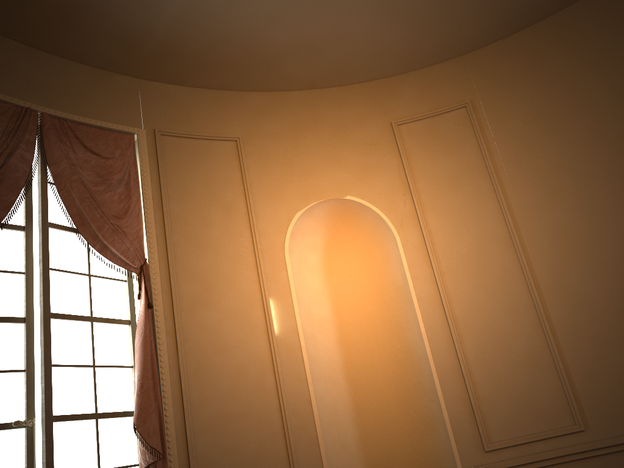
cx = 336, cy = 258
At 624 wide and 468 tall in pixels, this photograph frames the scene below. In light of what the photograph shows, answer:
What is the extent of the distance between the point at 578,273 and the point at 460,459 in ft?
5.34

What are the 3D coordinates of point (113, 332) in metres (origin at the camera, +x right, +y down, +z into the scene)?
(-1.50, 0.49, 3.63)

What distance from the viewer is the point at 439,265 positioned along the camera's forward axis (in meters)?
4.32

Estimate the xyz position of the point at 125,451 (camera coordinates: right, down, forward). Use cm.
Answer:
(-133, 121, 339)

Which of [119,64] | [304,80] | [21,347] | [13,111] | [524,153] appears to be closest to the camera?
[21,347]

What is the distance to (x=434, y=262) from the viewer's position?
14.2 feet

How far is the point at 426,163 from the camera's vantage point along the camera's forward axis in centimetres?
464

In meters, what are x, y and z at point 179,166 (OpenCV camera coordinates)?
(-1.22, -0.72, 4.20)

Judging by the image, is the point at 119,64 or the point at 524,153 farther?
the point at 524,153

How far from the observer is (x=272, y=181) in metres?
4.46

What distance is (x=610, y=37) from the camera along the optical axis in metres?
4.34

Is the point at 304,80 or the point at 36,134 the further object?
the point at 304,80

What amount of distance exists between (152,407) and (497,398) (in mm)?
2393

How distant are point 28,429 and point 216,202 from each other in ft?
6.51

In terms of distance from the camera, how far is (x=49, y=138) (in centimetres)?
366

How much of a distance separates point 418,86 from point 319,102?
908 millimetres

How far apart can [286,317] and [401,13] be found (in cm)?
255

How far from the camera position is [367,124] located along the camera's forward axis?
15.8 ft

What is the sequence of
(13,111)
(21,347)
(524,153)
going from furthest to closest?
1. (524,153)
2. (13,111)
3. (21,347)

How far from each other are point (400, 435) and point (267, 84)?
10.3ft

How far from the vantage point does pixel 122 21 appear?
3794 millimetres

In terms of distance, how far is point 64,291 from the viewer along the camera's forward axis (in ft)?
11.3

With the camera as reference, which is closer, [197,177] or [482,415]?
[482,415]
